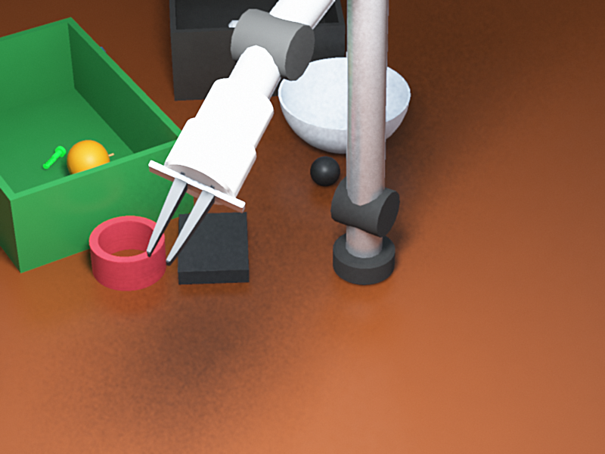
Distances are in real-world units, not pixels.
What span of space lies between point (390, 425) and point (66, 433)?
381 mm

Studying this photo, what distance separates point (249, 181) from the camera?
2.252 meters

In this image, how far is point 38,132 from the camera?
2.345m

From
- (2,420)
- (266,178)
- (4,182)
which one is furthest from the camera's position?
(266,178)

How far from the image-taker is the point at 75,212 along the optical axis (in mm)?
2083

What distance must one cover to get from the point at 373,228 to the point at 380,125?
0.147 meters

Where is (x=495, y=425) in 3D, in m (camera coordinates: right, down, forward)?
(0.228, 0.234, 1.866)

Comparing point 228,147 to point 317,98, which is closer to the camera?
point 228,147

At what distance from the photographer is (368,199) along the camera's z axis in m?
2.000

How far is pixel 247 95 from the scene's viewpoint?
64.41 inches

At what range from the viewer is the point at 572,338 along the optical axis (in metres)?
1.987

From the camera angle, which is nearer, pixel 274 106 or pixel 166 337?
pixel 166 337

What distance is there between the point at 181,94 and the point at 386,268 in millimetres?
522

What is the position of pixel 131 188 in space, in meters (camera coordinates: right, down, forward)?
(-0.228, -0.052, 2.113)

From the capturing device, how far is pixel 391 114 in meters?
2.338

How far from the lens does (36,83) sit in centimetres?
239.7

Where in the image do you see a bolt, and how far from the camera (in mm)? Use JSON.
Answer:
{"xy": [58, 153], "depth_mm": 2282}

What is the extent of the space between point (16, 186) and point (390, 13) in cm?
73.5
